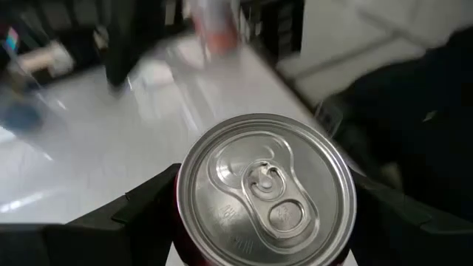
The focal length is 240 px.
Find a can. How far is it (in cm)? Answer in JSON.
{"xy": [264, 189], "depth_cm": 8.3}
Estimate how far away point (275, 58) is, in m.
0.68
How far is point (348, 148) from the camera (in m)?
0.33
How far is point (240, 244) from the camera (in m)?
0.07
